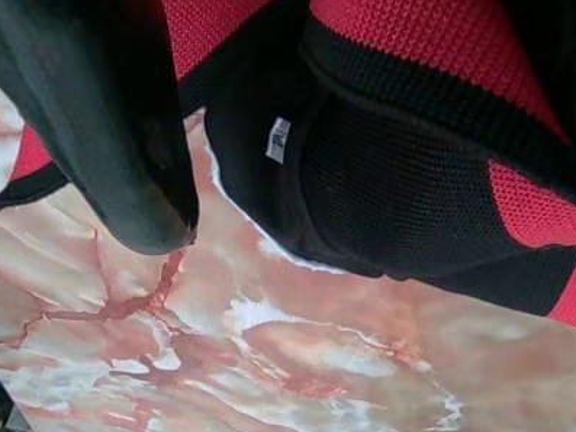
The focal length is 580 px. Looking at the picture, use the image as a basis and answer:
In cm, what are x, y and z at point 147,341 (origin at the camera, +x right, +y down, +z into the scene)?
(-8.3, 7.4, 34.4)

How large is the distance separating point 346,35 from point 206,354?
29.9 centimetres

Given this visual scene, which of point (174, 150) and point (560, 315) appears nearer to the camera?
point (174, 150)

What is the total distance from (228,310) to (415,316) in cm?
9.5

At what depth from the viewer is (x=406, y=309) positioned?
276 mm

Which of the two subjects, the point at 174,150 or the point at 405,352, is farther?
the point at 405,352

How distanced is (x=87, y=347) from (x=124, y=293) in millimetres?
86

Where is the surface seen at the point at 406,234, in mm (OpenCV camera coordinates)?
(20, 3, 99)

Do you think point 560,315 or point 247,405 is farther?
point 247,405

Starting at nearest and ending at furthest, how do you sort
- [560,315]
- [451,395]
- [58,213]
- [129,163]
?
[129,163] < [560,315] < [58,213] < [451,395]

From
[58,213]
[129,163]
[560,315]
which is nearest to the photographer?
[129,163]

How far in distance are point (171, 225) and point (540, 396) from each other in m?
0.308

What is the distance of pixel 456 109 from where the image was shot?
0.066m

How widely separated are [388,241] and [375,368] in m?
0.240

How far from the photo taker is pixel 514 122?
64 millimetres

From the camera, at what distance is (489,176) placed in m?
0.075

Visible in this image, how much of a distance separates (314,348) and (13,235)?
0.161m

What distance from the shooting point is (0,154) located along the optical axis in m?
0.224

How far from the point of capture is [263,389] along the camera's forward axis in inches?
14.83

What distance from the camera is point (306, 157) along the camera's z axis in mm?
121

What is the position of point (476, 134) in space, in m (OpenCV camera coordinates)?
(0.021, -0.009, 0.065)

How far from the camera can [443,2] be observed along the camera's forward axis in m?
0.067

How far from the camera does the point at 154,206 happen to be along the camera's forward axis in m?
0.078
